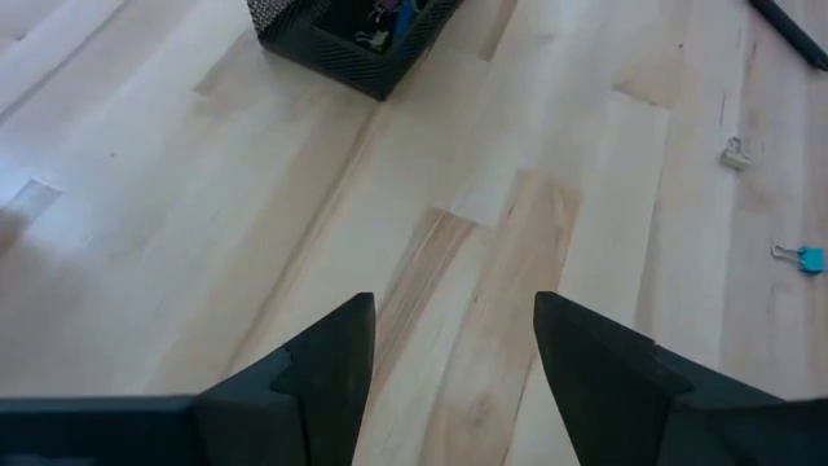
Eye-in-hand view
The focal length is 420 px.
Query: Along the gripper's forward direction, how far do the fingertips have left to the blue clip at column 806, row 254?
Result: 13.1 centimeters
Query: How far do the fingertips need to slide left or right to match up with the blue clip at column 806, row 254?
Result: 21.9 centimeters right
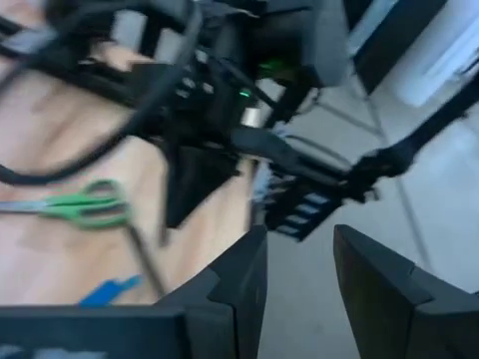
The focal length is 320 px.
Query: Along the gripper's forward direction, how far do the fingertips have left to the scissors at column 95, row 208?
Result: 28.5 centimeters
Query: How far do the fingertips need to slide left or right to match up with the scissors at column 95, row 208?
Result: 24.3 centimeters left
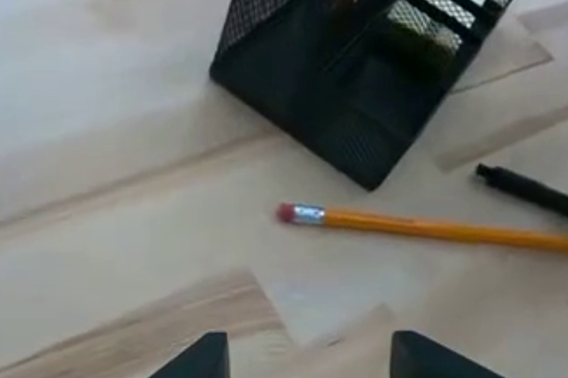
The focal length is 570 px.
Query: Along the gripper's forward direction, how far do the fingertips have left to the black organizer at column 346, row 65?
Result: 23.8 centimeters
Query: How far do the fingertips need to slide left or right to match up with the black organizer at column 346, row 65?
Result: 3.8 centimeters right
